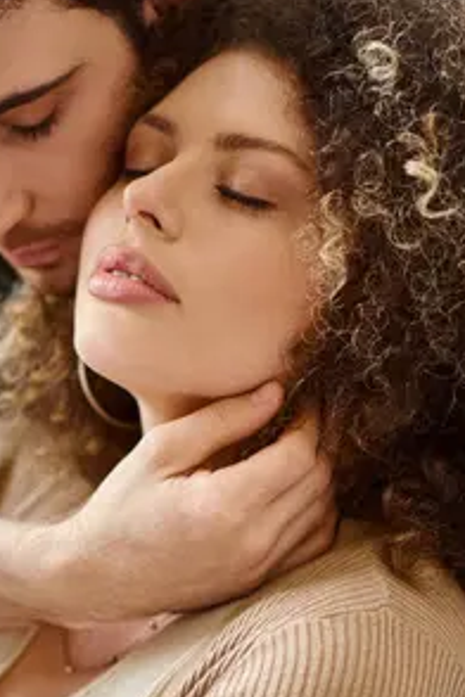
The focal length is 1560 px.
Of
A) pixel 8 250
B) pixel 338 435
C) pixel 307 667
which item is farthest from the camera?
pixel 8 250

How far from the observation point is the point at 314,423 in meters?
1.17

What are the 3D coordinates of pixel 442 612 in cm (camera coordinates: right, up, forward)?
(15, -19, 110)

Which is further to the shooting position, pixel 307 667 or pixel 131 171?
pixel 131 171

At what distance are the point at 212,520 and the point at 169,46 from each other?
0.44 metres

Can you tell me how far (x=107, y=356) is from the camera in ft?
3.82

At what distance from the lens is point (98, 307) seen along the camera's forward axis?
46.3 inches

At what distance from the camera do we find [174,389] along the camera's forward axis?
116 centimetres

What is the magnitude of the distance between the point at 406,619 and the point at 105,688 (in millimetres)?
262

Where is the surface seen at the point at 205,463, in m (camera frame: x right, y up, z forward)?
(-0.02, -0.09, 1.19)

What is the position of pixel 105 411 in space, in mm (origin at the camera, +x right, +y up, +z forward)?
(-115, -57, 1412)

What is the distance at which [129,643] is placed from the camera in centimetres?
126

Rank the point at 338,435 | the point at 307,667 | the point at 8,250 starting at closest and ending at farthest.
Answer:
the point at 307,667 < the point at 338,435 < the point at 8,250

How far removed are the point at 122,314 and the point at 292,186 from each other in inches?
6.3

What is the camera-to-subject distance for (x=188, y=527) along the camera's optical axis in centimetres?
112

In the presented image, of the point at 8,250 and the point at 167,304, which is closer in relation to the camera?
the point at 167,304

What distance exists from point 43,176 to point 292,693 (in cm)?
54

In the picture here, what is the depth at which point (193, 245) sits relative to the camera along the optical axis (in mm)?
1154

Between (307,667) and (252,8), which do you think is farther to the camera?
(252,8)

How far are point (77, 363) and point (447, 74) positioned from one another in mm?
442

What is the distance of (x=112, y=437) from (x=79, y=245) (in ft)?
0.58

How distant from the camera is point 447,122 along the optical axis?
3.89 ft

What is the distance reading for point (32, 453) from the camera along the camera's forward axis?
146 centimetres
